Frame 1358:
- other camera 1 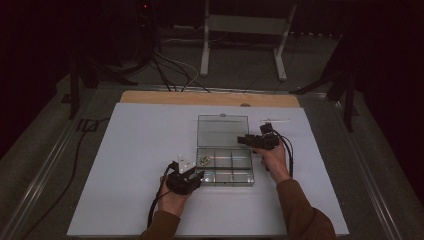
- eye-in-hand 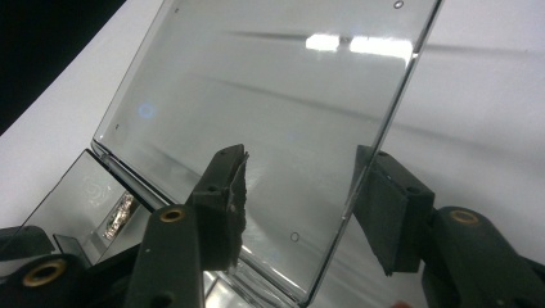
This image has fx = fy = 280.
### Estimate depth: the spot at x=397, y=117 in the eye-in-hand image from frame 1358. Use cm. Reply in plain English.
That's 14.3 cm.

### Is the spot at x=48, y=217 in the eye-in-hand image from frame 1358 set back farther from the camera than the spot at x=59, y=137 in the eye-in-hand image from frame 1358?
nope

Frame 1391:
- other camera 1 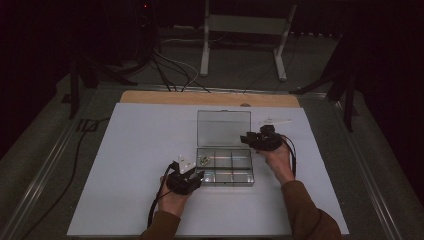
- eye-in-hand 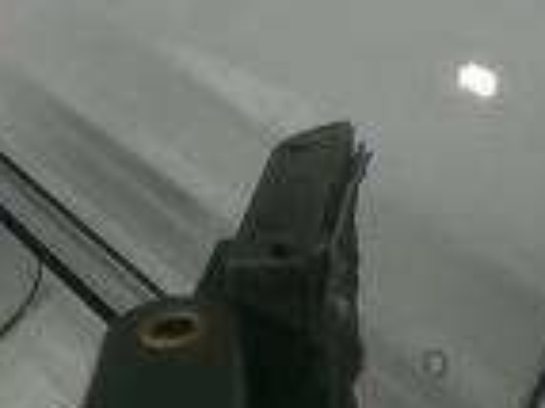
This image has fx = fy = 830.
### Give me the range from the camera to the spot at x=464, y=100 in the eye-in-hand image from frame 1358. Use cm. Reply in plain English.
That's 13.6 cm.

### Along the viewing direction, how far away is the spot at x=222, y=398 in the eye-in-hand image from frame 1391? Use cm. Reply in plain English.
Around 6.4 cm.

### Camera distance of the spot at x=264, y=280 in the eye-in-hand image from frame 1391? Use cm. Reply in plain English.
Looks like 7.5 cm.

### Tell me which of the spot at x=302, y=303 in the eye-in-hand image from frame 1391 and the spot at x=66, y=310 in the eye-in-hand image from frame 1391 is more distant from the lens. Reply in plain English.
The spot at x=66, y=310 in the eye-in-hand image from frame 1391 is the farther one.

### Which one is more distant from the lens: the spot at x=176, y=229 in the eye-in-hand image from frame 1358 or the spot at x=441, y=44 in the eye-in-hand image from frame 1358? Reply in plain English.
The spot at x=441, y=44 in the eye-in-hand image from frame 1358 is the farther one.

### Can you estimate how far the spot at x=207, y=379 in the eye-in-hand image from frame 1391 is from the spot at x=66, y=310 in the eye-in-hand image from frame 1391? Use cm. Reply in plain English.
It comes to 13.5 cm.

